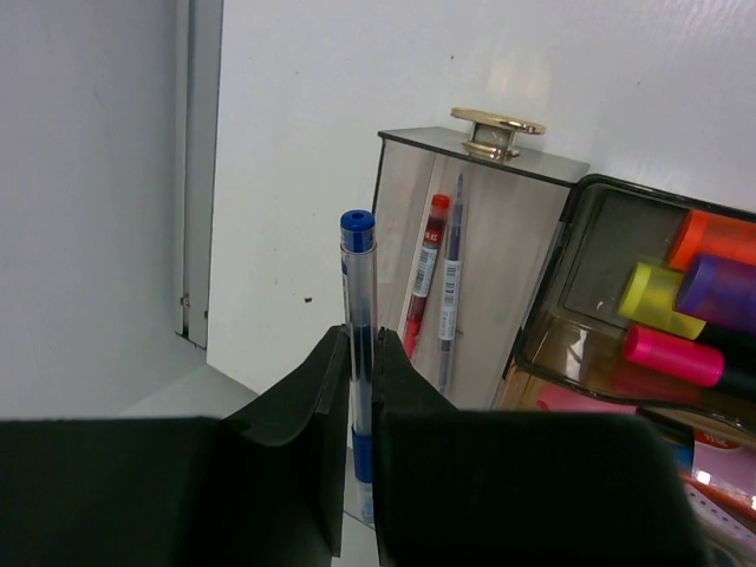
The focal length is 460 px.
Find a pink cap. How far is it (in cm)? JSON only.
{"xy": [697, 363], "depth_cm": 18.7}
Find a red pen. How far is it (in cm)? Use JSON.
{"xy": [440, 203], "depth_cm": 24.5}
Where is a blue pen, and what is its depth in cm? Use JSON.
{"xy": [358, 223], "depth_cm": 11.6}
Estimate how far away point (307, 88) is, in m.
0.267
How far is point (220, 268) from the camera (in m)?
0.352
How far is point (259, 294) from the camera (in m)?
0.341
